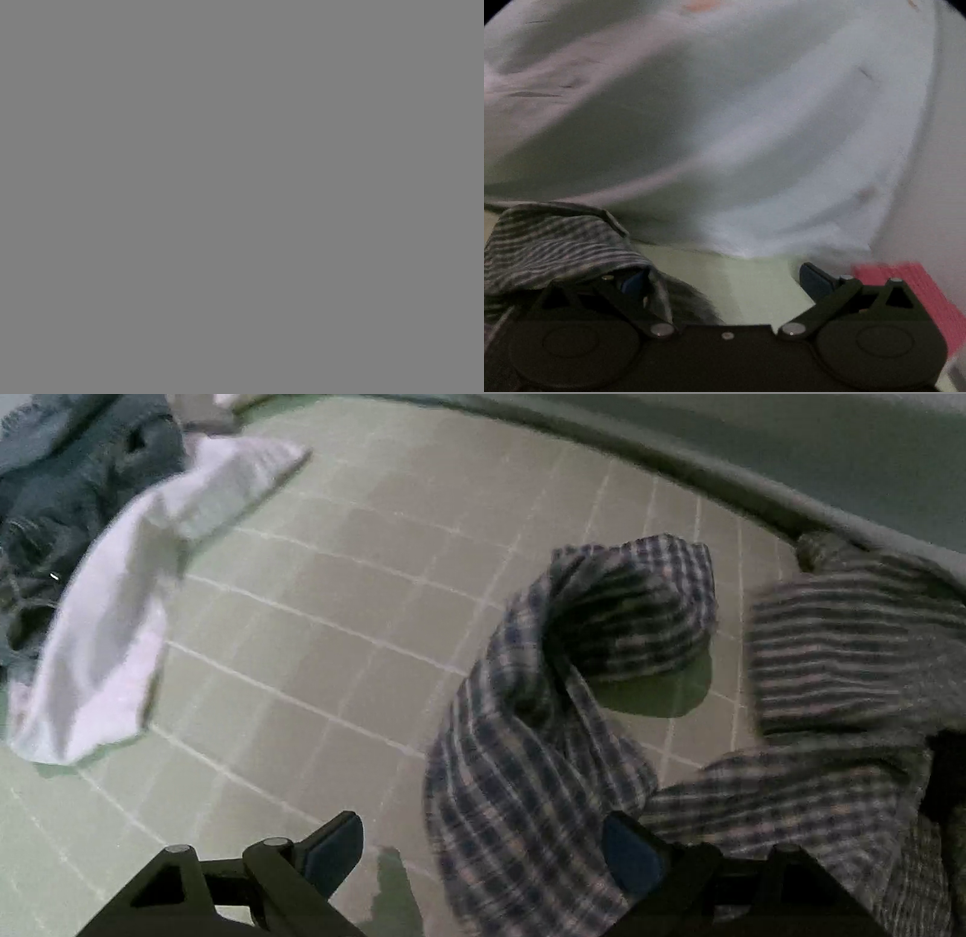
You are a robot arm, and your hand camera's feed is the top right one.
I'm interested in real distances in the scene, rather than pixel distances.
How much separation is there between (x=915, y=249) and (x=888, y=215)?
12.2 cm

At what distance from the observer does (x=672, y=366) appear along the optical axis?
1.67 inches

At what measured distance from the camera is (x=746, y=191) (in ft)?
1.27

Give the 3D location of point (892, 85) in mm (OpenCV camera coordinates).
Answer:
(338, -259, 327)

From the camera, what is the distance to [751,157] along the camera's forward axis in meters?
0.35

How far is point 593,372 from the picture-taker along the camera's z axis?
0.03m

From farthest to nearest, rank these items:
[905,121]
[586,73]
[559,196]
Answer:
1. [905,121]
2. [559,196]
3. [586,73]

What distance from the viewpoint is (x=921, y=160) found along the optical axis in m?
0.40

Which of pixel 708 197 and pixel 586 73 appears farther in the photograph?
pixel 708 197

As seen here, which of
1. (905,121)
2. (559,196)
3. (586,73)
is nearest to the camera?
(586,73)

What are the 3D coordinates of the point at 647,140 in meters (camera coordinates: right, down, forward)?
(-0.116, -0.097, 0.294)

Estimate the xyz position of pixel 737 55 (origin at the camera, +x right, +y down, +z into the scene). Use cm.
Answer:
(1.0, -21.1, 25.8)

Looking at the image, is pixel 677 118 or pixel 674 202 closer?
pixel 677 118

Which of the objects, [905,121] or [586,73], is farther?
[905,121]

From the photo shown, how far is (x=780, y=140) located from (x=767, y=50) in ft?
0.48

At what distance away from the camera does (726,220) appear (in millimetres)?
415

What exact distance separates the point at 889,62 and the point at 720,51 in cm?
36.0

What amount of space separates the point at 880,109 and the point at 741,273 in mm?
424

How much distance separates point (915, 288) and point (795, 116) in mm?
358

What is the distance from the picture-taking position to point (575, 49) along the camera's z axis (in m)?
0.20

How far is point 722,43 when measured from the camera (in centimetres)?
24.3

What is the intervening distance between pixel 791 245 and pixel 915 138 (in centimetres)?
42.8

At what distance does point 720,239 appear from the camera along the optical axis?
42.1 cm
